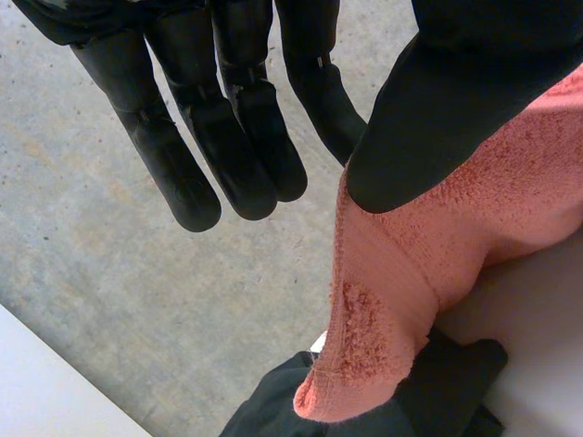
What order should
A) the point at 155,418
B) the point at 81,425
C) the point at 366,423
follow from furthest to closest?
the point at 155,418 > the point at 81,425 > the point at 366,423

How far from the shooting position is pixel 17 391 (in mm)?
511

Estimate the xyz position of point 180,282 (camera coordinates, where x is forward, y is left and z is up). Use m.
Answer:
(0.637, 0.195, -0.113)

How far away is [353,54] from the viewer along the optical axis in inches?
27.26

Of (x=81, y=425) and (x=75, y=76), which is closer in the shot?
(x=81, y=425)

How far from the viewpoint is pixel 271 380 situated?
0.376 m

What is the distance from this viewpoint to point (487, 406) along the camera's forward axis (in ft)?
0.821

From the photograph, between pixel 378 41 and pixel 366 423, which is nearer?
pixel 366 423

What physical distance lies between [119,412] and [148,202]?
0.356 metres

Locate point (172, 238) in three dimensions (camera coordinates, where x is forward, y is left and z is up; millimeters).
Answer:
(639, 208, -35)

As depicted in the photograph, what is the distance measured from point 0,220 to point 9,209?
0.024m

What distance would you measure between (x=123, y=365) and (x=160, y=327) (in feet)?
0.291

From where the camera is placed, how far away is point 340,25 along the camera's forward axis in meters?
0.692

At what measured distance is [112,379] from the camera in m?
0.618

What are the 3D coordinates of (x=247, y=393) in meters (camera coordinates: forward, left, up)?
(0.642, 0.077, -0.311)

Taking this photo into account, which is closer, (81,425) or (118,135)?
(81,425)

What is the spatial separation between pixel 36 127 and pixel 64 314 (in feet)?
1.066

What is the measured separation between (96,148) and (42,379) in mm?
379

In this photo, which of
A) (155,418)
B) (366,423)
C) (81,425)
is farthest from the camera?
(155,418)

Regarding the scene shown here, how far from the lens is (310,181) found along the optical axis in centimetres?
67.1

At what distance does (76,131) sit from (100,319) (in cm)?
33.0

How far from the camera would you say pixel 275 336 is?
652 mm

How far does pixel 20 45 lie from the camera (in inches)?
24.59
